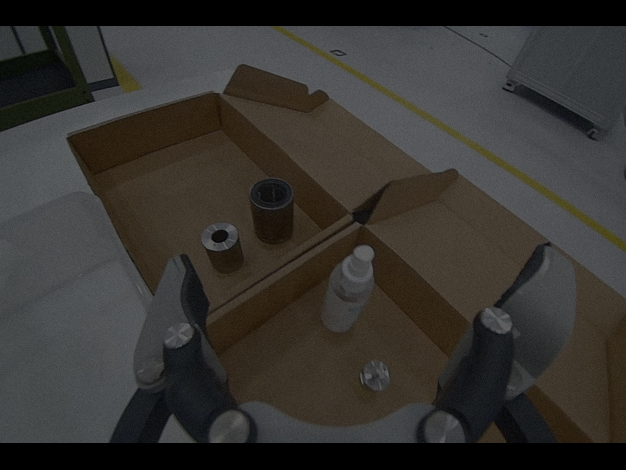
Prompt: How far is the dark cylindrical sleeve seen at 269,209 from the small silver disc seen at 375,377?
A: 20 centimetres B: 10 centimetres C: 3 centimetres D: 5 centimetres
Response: A

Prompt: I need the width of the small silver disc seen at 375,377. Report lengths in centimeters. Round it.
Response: 3 centimetres

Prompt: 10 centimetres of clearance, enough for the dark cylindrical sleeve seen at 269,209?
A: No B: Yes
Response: B

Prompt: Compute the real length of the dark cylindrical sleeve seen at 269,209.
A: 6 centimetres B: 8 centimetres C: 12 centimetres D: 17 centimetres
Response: B

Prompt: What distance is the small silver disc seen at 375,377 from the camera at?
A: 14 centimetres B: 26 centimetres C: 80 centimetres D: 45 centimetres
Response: B

